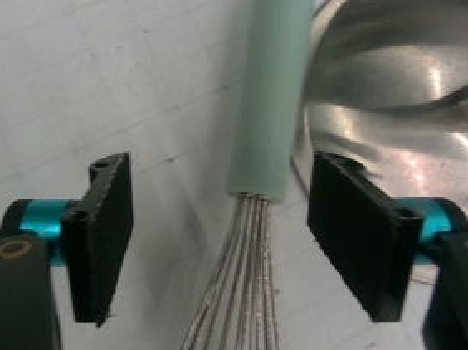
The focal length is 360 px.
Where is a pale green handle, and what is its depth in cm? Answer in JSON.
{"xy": [281, 29], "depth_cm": 13.8}
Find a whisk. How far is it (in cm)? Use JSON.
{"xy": [231, 335], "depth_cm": 13.2}
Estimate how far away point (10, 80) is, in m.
0.149
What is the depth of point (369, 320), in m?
0.147
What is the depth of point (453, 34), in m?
0.156
